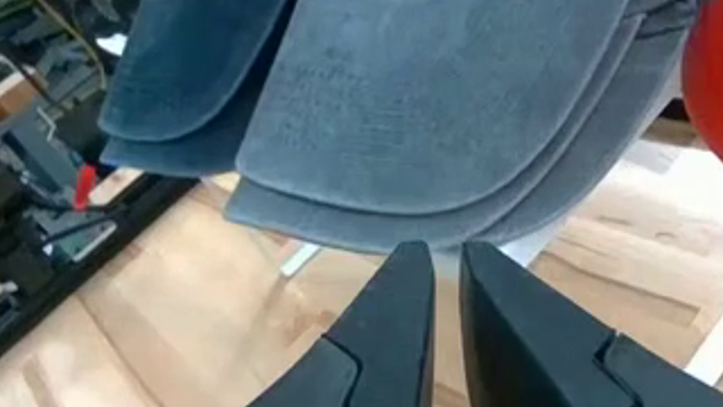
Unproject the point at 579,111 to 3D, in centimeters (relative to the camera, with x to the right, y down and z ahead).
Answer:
(7.2, -3.1, 23.9)

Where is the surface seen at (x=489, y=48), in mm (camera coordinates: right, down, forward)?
(41, -50, 232)

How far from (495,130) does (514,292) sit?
0.149 meters

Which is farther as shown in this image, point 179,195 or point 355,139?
point 179,195

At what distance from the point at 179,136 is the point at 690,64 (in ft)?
0.776

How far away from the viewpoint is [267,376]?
1.647 ft

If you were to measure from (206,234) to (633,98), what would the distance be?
1.662ft

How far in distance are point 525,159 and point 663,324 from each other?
195 millimetres

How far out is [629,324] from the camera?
386 mm

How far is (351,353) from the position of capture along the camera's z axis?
0.072 meters

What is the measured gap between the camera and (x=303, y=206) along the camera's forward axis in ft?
0.792

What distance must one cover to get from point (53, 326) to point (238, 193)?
52.3 centimetres

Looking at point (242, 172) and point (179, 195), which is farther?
point (179, 195)

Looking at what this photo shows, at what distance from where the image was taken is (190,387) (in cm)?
53.6

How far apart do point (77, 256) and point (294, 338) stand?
12.81 inches

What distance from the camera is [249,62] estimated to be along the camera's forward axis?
13.68 inches

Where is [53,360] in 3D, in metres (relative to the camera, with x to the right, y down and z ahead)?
(-0.271, 0.137, 0.663)

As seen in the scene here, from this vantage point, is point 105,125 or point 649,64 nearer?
point 649,64

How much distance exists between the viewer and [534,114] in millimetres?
230

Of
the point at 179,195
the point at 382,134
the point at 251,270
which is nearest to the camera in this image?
the point at 382,134

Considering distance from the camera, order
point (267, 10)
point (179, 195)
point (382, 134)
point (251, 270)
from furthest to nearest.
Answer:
1. point (179, 195)
2. point (251, 270)
3. point (267, 10)
4. point (382, 134)

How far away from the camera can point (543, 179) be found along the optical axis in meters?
0.237

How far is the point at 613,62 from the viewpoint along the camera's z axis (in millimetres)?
245
